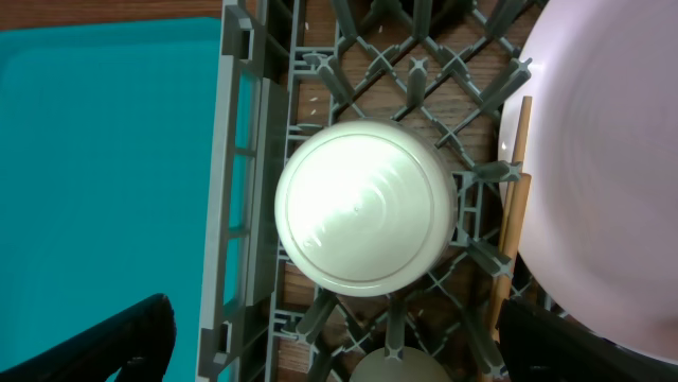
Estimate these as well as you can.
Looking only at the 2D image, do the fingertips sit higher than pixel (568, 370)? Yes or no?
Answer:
yes
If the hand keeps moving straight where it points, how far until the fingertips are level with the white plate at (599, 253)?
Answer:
115 mm
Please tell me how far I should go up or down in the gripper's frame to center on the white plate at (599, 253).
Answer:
59 mm down
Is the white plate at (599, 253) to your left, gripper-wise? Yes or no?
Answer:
no
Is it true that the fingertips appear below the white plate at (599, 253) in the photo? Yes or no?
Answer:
yes
